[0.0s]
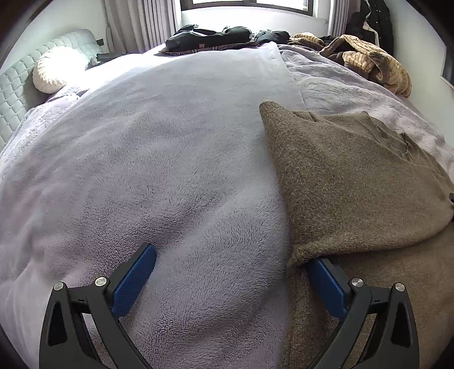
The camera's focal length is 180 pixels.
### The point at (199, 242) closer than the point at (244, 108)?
Yes

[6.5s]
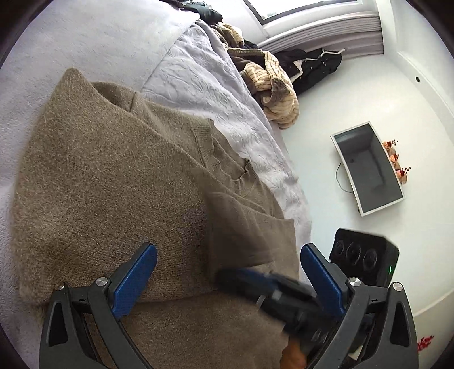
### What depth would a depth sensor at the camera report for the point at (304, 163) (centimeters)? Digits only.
145.7

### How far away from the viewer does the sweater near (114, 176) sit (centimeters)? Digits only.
10.0

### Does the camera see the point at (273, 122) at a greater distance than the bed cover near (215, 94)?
Yes

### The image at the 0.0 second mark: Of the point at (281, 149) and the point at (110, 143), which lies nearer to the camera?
point at (281, 149)

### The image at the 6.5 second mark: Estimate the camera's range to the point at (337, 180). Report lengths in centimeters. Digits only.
124.3

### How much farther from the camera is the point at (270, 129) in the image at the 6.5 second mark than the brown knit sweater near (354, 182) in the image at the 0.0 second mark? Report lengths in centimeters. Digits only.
43.8

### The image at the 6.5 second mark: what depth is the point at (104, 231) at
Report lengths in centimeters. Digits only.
8.5

